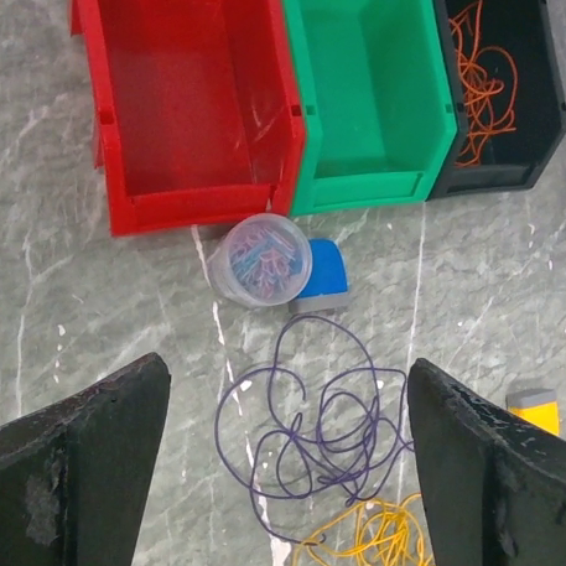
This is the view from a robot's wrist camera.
- Once the photo is flipped top to bottom, which side of the frame holds the red plastic bin at column 195, row 87, right or left?
- Left
- Which image half, right or left, should the arm drop a lid in so it shares a side with the part of the red plastic bin at column 195, row 87?
- Left
